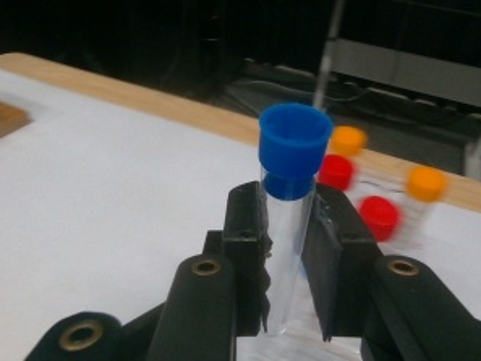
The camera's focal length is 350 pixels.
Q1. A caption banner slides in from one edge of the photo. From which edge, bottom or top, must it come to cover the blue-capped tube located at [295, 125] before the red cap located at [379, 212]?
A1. Top.

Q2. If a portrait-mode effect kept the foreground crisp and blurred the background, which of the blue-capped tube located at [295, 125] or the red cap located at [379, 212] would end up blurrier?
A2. The red cap.

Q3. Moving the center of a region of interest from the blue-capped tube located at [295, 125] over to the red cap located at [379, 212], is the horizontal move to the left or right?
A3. Right.

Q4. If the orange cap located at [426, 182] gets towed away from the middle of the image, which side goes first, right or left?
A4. Right.

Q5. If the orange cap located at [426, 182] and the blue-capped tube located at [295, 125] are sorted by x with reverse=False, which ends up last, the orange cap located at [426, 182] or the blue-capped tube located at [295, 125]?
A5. The orange cap.

